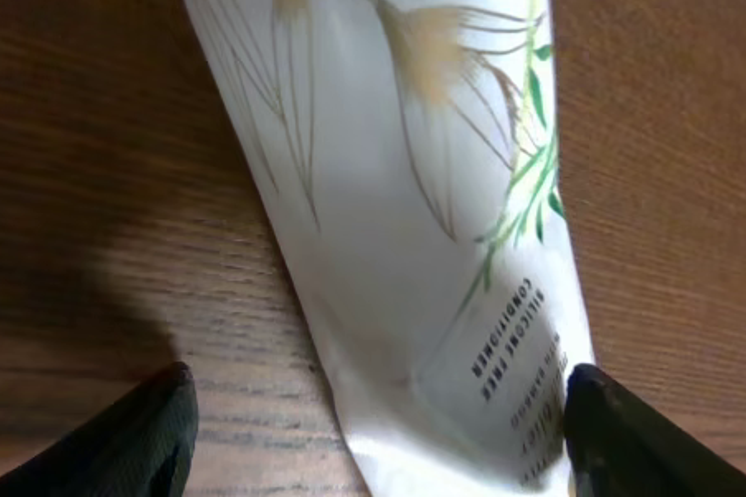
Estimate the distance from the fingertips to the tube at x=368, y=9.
About 0.065 m straight-line.
